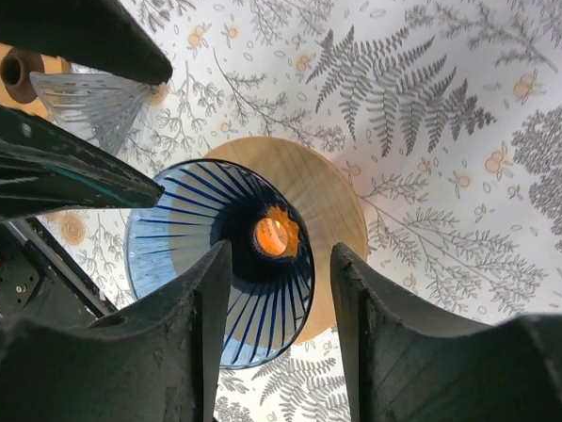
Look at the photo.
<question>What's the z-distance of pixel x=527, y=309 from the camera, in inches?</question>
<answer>I'd say 11.4 in.</answer>
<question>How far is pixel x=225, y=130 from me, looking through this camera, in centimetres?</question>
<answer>About 36.4 cm from the camera.</answer>
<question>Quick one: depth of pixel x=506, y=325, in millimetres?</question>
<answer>I'd say 40 mm.</answer>
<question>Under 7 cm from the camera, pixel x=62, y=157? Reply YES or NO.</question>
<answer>NO</answer>
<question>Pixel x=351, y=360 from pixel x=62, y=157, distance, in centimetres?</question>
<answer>That's roughly 10.0 cm.</answer>
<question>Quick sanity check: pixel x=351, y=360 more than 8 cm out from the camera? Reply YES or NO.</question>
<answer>YES</answer>
